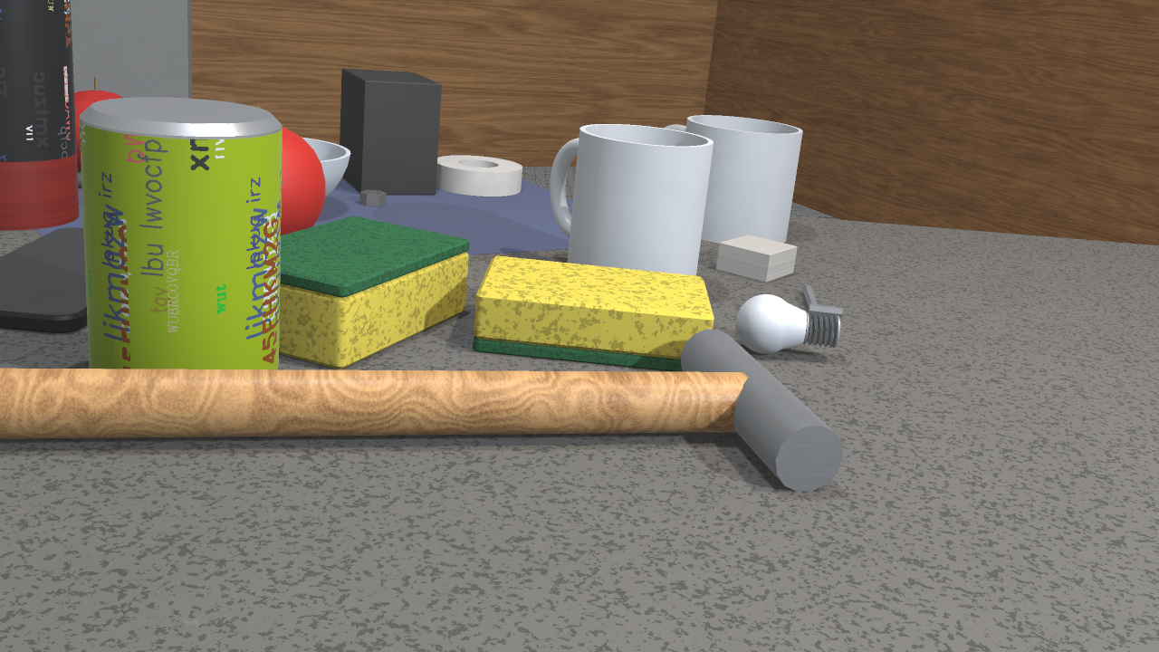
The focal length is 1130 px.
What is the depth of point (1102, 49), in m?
3.116
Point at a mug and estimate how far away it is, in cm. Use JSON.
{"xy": [747, 176], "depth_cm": 78.0}
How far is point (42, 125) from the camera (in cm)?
64.9
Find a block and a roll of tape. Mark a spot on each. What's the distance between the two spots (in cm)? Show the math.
Block: pixel (756, 258), depth ≈ 70.4 cm
Roll of tape: pixel (478, 176), depth ≈ 86.8 cm
Offset across the image ≈ 20.2 cm
Depth offset = 86.8 - 70.4 = 16.4 cm
Total distance = √(offset across the image² + depth offset²) = √(20.2² + 16.4²) = 26.0 cm
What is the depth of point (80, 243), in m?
0.613
